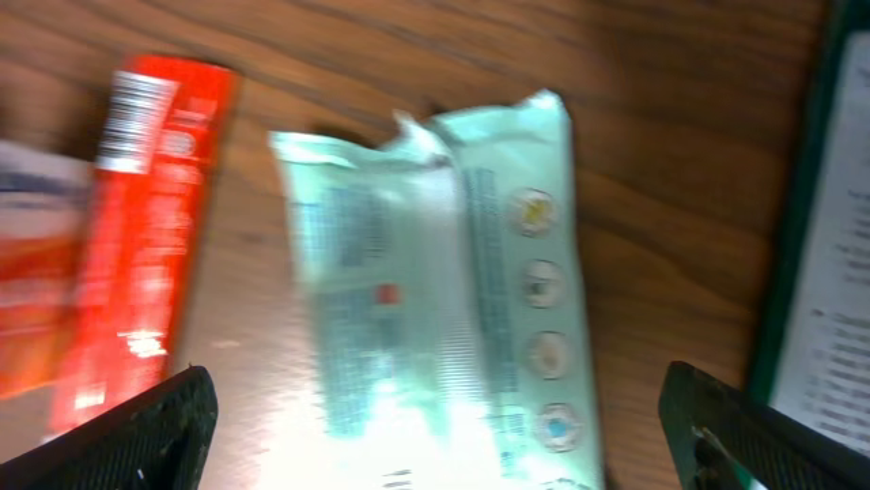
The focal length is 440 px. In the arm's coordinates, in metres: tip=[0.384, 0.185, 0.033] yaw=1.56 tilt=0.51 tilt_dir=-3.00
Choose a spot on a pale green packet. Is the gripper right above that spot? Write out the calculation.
Pale green packet: pixel (435, 259)
Where the gripper would land: (439, 375)
Error right in the image ≈ -0.001 m
Error up in the image ≈ 0.033 m
Image right, in the arm's axes = (cos(yaw), sin(yaw)) = (cos(1.56), sin(1.56)) = (0.011, 1.000)
Image up, in the arm's axes = (-sin(yaw), cos(yaw)) = (-1.000, 0.011)
Move = error right × image right + error up × image up = -0.001 × (0.011, 1.000) + 0.033 × (-1.000, 0.011) = (-0.033, -0.001) m
Target = tip + move = (0.384, 0.185) + (-0.033, -0.001) = (0.351, 0.184) m
Length of the move = √((-0.033)² + (-0.001)²) = 0.033 m
Lined up (within 0.02 m)? 0.033 ≥ 0.02, so no
